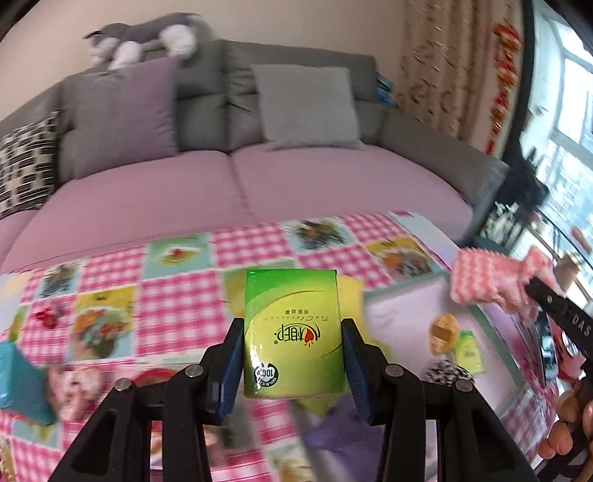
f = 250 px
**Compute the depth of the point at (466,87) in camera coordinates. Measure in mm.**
828

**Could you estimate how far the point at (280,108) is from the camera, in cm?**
81.1

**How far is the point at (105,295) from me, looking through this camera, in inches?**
10.8

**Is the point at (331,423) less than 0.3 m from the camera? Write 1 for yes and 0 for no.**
1

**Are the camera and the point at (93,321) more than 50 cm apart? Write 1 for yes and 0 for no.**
0

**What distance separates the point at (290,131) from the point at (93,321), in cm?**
81.3

